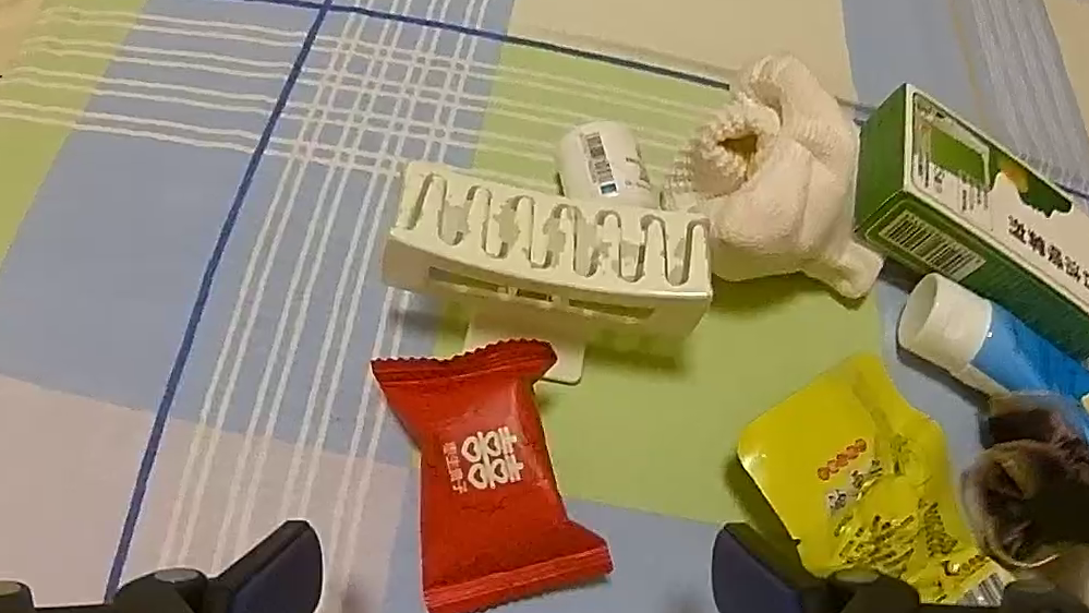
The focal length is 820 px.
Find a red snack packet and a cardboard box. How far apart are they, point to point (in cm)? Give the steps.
Red snack packet: at (500, 536), depth ≈ 19.6 cm
Cardboard box: at (943, 201), depth ≈ 23.6 cm
Gap in the image plane ≈ 16.9 cm
Depth gap = 23.6 − 19.6 = 4.0 cm
Distance = √(gap in the image plane² + depth gap²) = √(16.9² + 4.0²) = 17.4 cm
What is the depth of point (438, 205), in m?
0.204
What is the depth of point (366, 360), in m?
0.232
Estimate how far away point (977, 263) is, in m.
0.244
